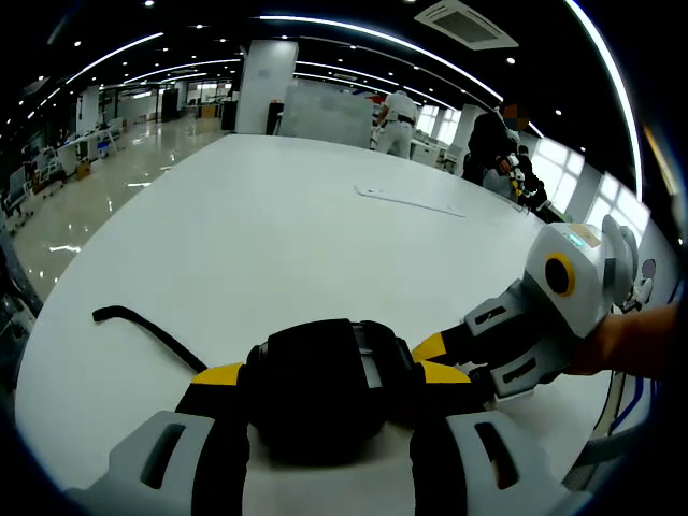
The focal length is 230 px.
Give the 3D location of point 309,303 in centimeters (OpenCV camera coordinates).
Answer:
(-2.9, 4.0, 21.6)

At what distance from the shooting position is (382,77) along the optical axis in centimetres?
475.5

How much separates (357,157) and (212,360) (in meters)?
0.84

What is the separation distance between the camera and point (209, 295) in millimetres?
193

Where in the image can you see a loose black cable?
(151, 327)

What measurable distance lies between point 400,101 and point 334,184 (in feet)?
7.73

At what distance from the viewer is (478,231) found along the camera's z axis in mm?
495

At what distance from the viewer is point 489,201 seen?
2.868ft

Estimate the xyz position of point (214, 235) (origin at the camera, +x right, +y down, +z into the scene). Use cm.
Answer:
(-16.3, -3.4, 26.4)

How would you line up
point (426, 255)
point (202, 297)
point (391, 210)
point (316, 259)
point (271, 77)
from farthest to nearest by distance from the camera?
point (271, 77) → point (391, 210) → point (426, 255) → point (316, 259) → point (202, 297)

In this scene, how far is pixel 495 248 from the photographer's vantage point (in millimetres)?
441

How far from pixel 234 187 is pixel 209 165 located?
0.19m

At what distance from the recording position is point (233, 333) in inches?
6.72

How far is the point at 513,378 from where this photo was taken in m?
0.10

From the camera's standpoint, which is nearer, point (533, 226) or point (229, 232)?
point (229, 232)

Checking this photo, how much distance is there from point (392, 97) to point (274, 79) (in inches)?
131.43

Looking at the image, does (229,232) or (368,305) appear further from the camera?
(229,232)

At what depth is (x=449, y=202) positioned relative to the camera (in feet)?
2.05
